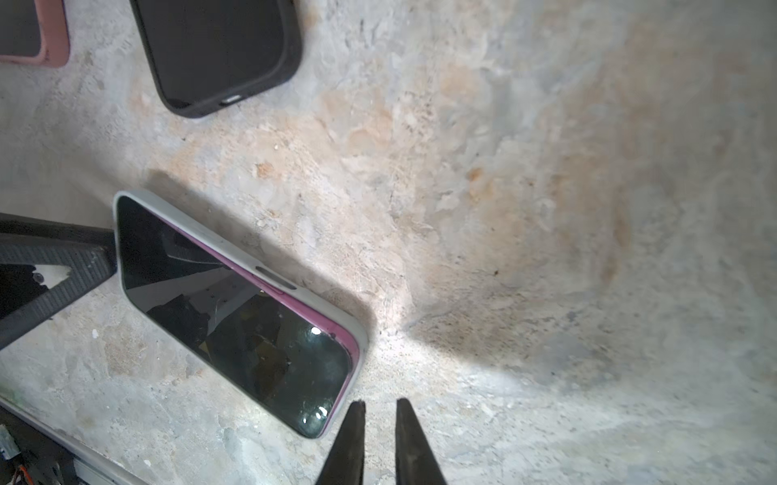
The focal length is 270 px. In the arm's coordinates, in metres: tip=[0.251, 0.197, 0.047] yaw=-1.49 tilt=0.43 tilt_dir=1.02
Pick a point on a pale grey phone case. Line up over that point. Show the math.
Pale grey phone case: at (201, 228)
Going straight down, the gripper lands at: (397, 361)
Error right in the picture ≈ -0.097 m
Error up in the picture ≈ 0.055 m
Picture right, in the arm's axes = (cos(yaw), sin(yaw)) = (cos(-1.49), sin(-1.49)) = (0.081, -0.997)
Picture up, in the arm's axes = (-sin(yaw), cos(yaw)) = (0.997, 0.081)
Move = error right × picture right + error up × picture up = -0.097 × (0.081, -0.997) + 0.055 × (0.997, 0.081) = (0.047, 0.101) m
Goal = tip + move = (0.251, 0.197) + (0.047, 0.101) = (0.298, 0.298) m
Length of the move = √(0.047² + 0.101²) = 0.111 m
Lined up already (within 0.02 m)? 0.111 ≥ 0.02, so no
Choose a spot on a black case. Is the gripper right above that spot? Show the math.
Black case: at (219, 51)
Going straight down, the gripper lands at: (397, 361)
Error right in the picture ≈ -0.073 m
Error up in the picture ≈ 0.123 m
Picture right, in the arm's axes = (cos(yaw), sin(yaw)) = (cos(-1.49), sin(-1.49)) = (0.081, -0.997)
Picture up, in the arm's axes = (-sin(yaw), cos(yaw)) = (0.997, 0.081)
Move = error right × picture right + error up × picture up = -0.073 × (0.081, -0.997) + 0.123 × (0.997, 0.081) = (0.117, 0.083) m
Goal = tip + move = (0.251, 0.197) + (0.117, 0.083) = (0.368, 0.280) m
Length of the move = √(0.117² + 0.083²) = 0.143 m
Lined up (within 0.02 m)? 0.143 ≥ 0.02, so no
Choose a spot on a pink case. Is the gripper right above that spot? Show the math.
Pink case: at (51, 45)
Going straight down, the gripper lands at: (397, 361)
Error right in the picture ≈ -0.186 m
Error up in the picture ≈ 0.142 m
Picture right, in the arm's axes = (cos(yaw), sin(yaw)) = (cos(-1.49), sin(-1.49)) = (0.081, -0.997)
Picture up, in the arm's axes = (-sin(yaw), cos(yaw)) = (0.997, 0.081)
Move = error right × picture right + error up × picture up = -0.186 × (0.081, -0.997) + 0.142 × (0.997, 0.081) = (0.127, 0.197) m
Goal = tip + move = (0.251, 0.197) + (0.127, 0.197) = (0.378, 0.394) m
Length of the move = √(0.127² + 0.197²) = 0.234 m
Lined up (within 0.02 m)? 0.234 ≥ 0.02, so no
